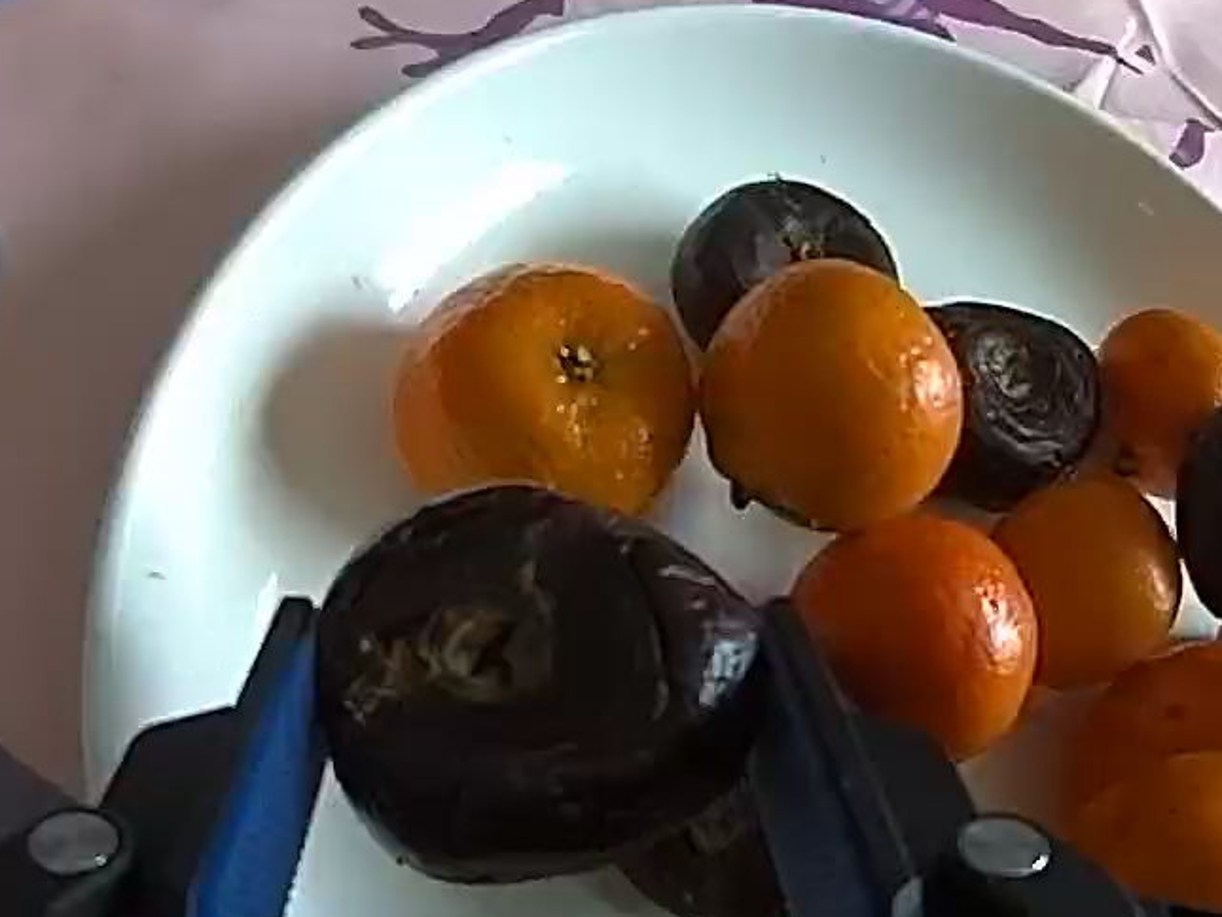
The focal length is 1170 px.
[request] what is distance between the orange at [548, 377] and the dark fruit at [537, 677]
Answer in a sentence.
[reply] I get 0.061 meters.
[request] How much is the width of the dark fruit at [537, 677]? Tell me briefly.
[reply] Best guess: 0.042 meters.
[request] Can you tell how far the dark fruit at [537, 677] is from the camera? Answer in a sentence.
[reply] The depth is 0.107 meters.
